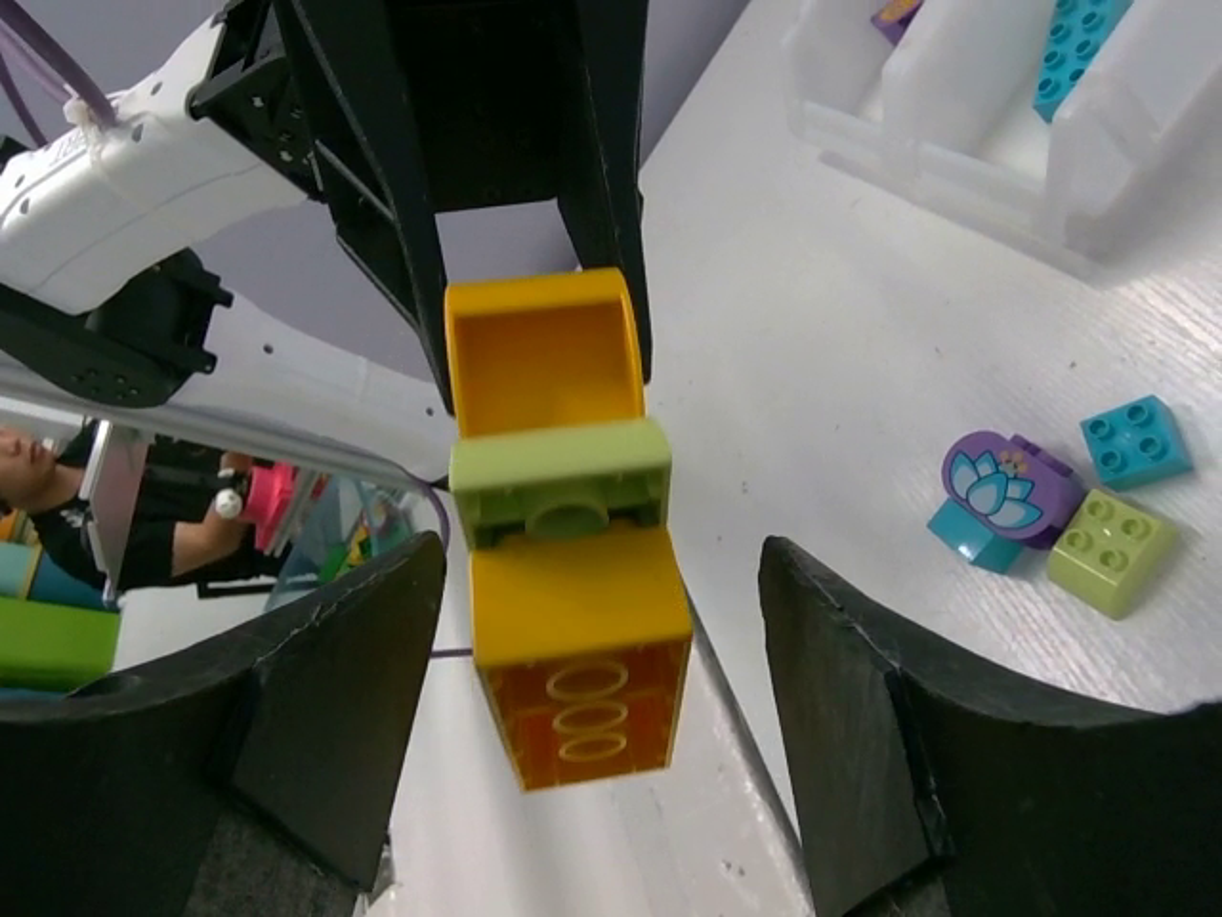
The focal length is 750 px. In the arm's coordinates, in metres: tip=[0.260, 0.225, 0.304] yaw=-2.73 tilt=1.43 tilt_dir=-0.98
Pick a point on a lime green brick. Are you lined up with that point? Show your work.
Lime green brick: pixel (1114, 545)
Going straight down, the gripper lands at: (1143, 697)
Offset right in the picture ≈ 0.012 m, ignoring height (the point only appears left of the landing spot because of the viewpoint)
Offset up in the picture ≈ 0.060 m
Picture right, in the arm's axes = (cos(yaw), sin(yaw)) = (cos(-2.73), sin(-2.73)) = (-0.916, -0.400)
Picture up, in the arm's axes = (-sin(yaw), cos(yaw)) = (0.400, -0.916)
Move = offset right × picture right + offset up × picture up = 0.012 × (-0.916, -0.400) + 0.060 × (0.400, -0.916) = (0.013, -0.060) m
Target = tip + move = (0.260, 0.225) + (0.013, -0.060) = (0.273, 0.165) m
Distance to move = √(0.013² + (-0.060)²) = 0.061 m
Lined up (within 0.02 m)? 0.061 ≥ 0.02, so no
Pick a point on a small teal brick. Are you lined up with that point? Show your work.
Small teal brick: pixel (1135, 440)
Going straight down, the gripper lands at: (1143, 697)
Offset right in the picture ≈ 0.032 m
Offset up in the picture ≈ 0.103 m
Picture right, in the arm's axes = (cos(yaw), sin(yaw)) = (cos(-2.73), sin(-2.73)) = (-0.916, -0.400)
Picture up, in the arm's axes = (-sin(yaw), cos(yaw)) = (0.400, -0.916)
Move = offset right × picture right + offset up × picture up = 0.032 × (-0.916, -0.400) + 0.103 × (0.400, -0.916) = (0.012, -0.107) m
Target = tip + move = (0.260, 0.225) + (0.012, -0.107) = (0.272, 0.118) m
Distance to move = √(0.012² + (-0.107)²) = 0.108 m
Lined up (within 0.02 m)? 0.108 ≥ 0.02, so no
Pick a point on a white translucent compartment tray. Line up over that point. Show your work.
White translucent compartment tray: pixel (930, 119)
Going straight down, the gripper lands at: (1143, 697)
Offset right in the picture ≈ -0.004 m
Offset up in the picture ≈ 0.311 m
Picture right, in the arm's axes = (cos(yaw), sin(yaw)) = (cos(-2.73), sin(-2.73)) = (-0.916, -0.400)
Picture up, in the arm's axes = (-sin(yaw), cos(yaw)) = (0.400, -0.916)
Move = offset right × picture right + offset up × picture up = -0.004 × (-0.916, -0.400) + 0.311 × (0.400, -0.916) = (0.128, -0.283) m
Target = tip + move = (0.260, 0.225) + (0.128, -0.283) = (0.388, -0.058) m
Distance to move = √(0.128² + (-0.283)²) = 0.311 m
Already lined up (within 0.02 m)? 0.311 ≥ 0.02, so no
